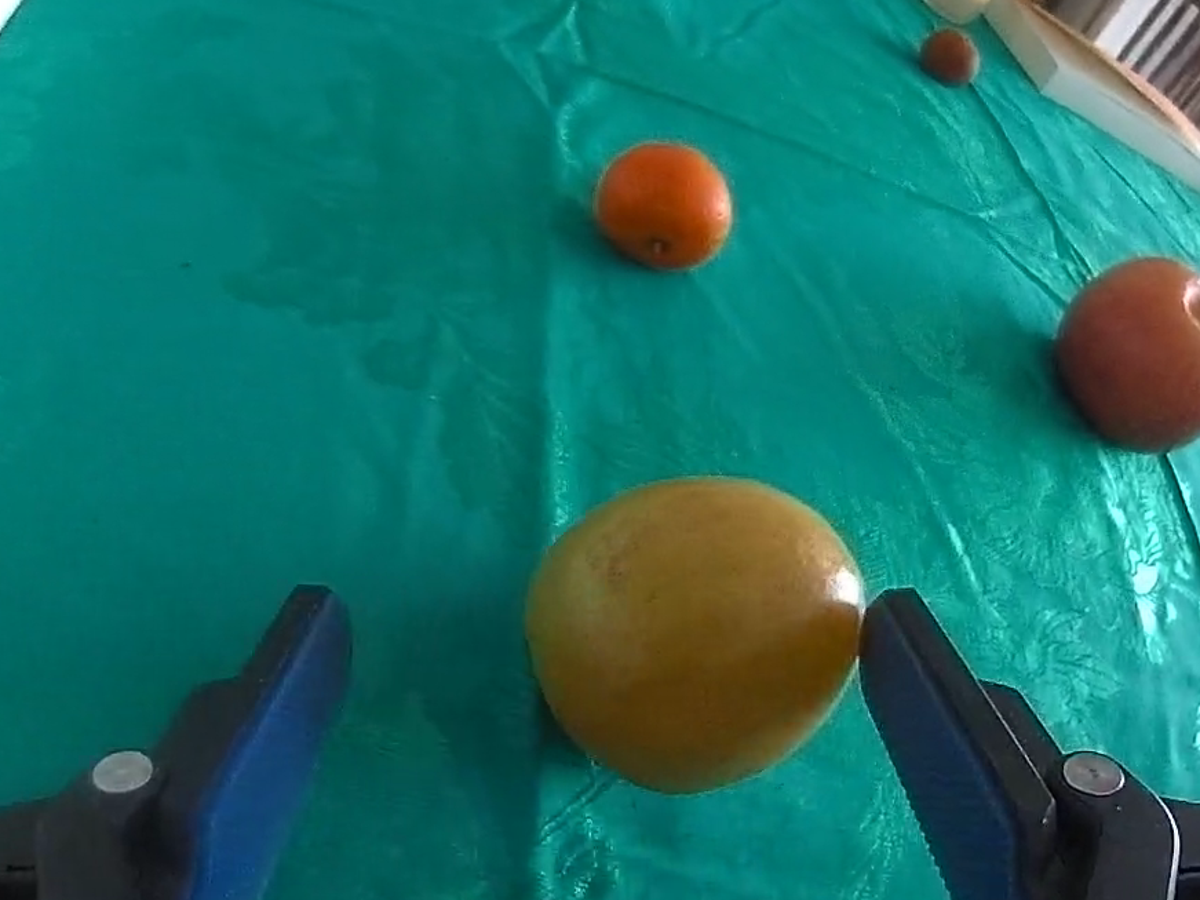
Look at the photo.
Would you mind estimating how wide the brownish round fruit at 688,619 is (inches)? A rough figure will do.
2

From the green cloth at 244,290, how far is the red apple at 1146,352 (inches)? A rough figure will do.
10

